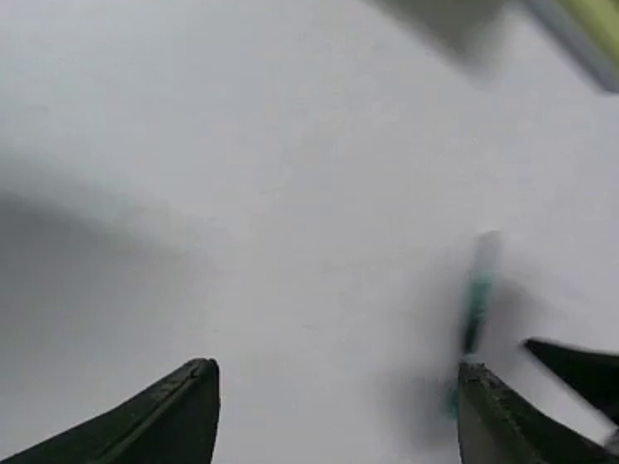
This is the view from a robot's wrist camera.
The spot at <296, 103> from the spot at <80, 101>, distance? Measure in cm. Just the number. 8.2
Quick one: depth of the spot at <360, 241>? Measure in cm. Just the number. 31.7
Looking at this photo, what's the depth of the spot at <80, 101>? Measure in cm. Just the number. 22.2
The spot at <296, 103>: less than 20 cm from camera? No
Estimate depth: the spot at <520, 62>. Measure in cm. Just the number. 32.6
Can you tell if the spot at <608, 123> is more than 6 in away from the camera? Yes
